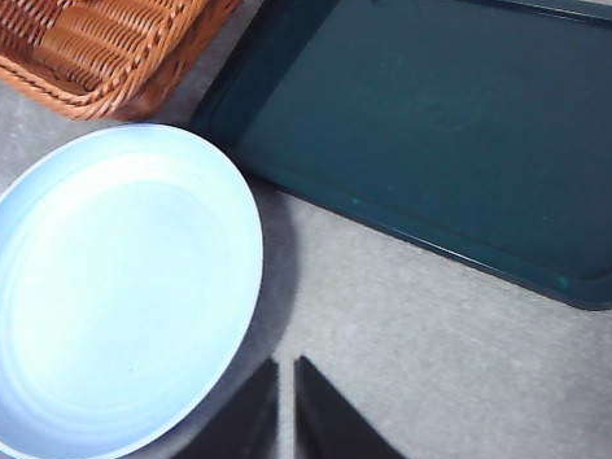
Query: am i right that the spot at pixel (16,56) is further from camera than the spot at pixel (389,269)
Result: Yes
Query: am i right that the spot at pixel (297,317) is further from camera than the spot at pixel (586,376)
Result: Yes
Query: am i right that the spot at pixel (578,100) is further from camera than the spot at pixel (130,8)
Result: No
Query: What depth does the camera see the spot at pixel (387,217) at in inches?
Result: 12.1 in
